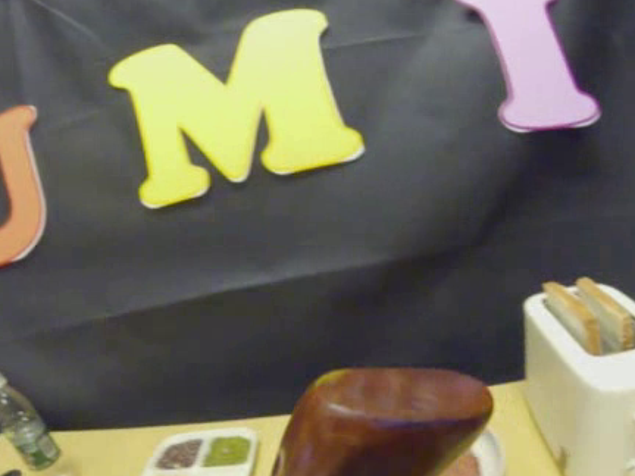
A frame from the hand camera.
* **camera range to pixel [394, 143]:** 0.693 meters
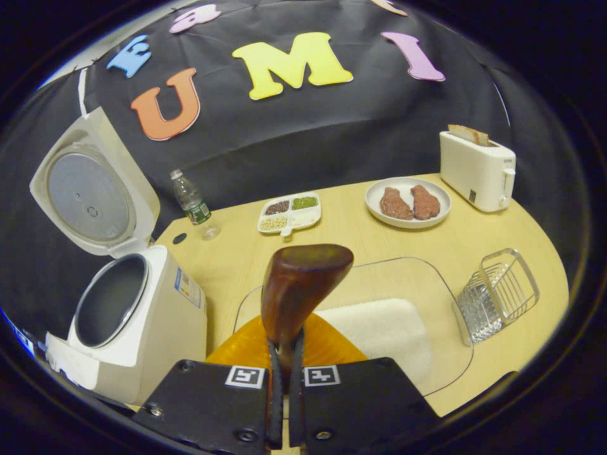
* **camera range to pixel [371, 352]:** 0.188 meters
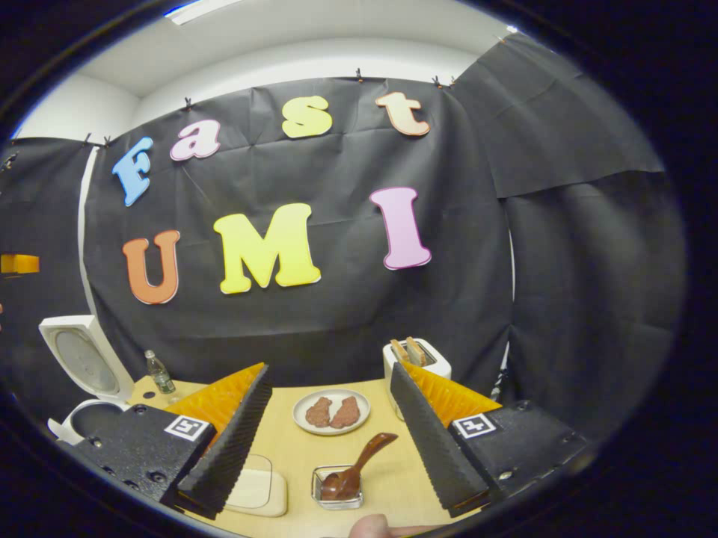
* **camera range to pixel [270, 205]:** 0.786 meters
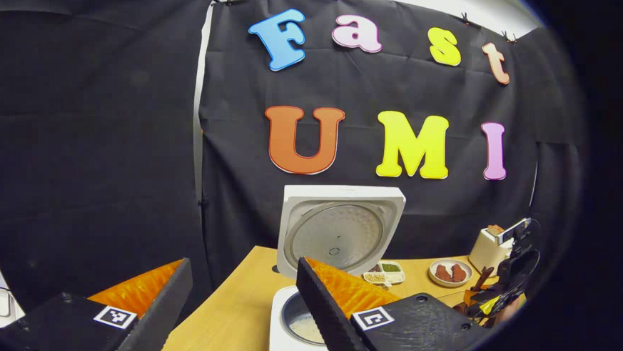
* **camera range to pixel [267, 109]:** 0.882 meters
